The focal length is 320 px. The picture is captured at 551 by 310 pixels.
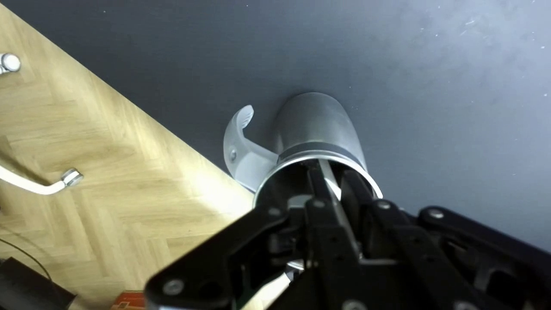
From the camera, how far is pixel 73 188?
1357 millimetres

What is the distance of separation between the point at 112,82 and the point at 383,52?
13.86 inches

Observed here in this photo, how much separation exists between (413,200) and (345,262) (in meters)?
0.399

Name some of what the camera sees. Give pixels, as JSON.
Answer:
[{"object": "flask", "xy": [314, 121]}]

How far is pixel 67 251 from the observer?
147.6 centimetres

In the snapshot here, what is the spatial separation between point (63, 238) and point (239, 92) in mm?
1470

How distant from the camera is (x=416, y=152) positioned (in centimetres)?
41.9

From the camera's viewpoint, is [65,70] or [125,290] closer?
[65,70]

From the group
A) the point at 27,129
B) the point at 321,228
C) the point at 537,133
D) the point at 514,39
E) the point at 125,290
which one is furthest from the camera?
the point at 125,290

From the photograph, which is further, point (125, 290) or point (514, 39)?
point (125, 290)

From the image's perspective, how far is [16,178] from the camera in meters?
1.094

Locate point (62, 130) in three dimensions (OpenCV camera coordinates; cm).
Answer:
(-86.2, -10.6, 127.0)

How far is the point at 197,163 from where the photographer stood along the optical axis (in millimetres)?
1268

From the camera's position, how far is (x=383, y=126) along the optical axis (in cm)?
41.1

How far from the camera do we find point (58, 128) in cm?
126.9

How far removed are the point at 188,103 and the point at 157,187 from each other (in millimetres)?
993

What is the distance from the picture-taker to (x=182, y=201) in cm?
133.0

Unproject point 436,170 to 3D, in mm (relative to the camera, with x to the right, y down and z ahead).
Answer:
(215, 18, 425)
